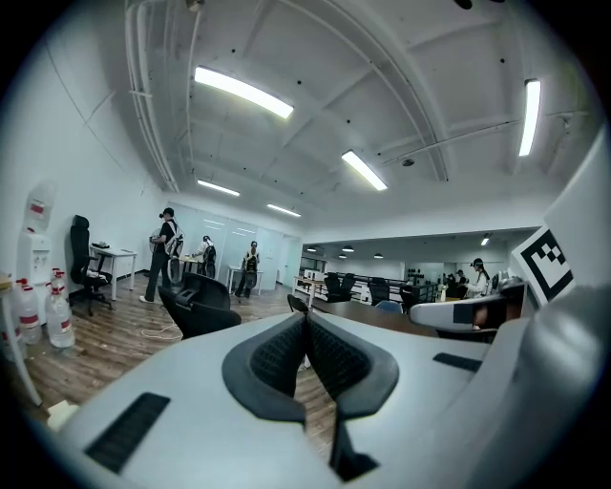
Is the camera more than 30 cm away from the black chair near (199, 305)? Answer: Yes
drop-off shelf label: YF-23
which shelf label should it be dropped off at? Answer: YF-23
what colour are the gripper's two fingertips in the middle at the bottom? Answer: black
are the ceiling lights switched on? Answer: yes, the ceiling lights are on.
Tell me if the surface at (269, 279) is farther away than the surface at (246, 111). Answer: Yes
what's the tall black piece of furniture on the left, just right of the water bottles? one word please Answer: chair
